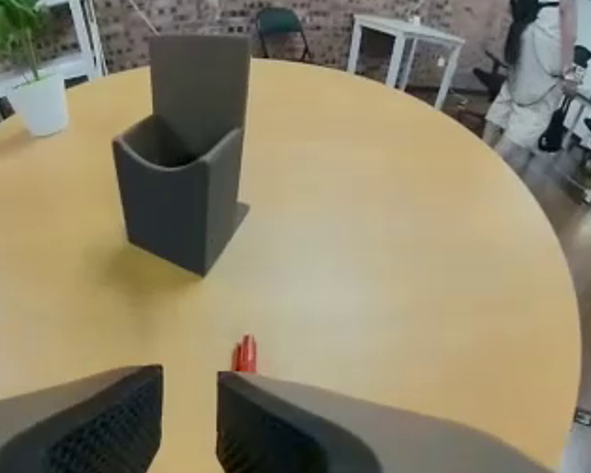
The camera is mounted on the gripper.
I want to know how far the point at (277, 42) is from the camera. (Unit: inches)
79.4 inches
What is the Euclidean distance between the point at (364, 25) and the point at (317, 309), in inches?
104.3 inches
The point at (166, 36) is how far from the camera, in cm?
15.6 centimeters
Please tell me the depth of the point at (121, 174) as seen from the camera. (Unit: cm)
17.3 centimeters
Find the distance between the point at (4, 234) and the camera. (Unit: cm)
18.9 centimeters
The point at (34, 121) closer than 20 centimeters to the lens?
no
